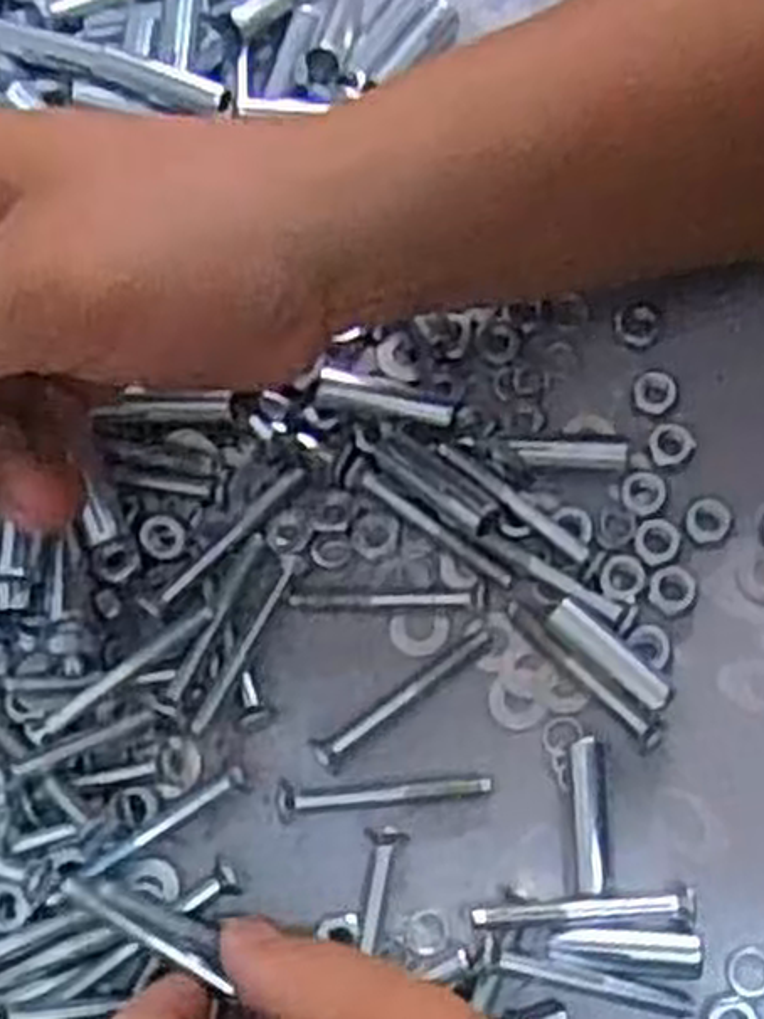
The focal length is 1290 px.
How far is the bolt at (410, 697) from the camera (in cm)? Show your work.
Edge pixels: (316, 760), (493, 635)
Real size: about 5.9 cm
Size in the image = sqrt((493 - 316)^2 + (760 - 635)^2) = 217 px
Depth = focal length * real size / size in the image = 1290 * 5.9 / 217 = 35.1 cm
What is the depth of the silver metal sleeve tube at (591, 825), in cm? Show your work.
Edge pixels: (584, 736), (593, 896)
Real size: about 4.2 cm
Size in the image = sqrt((593 - 584)^2 + (896 - 736)^2) = 160 px
Depth = focal length * real size / size in the image = 1290 * 4.2 / 160 = 33.9 cm
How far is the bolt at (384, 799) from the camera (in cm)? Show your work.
Edge pixels: (276, 802), (492, 791)
Real size: about 5.7 cm
Size in the image = sqrt((492 - 276)^2 + (802 - 791)^2) = 216 px
Depth = focal length * real size / size in the image = 1290 * 5.7 / 216 = 34.0 cm
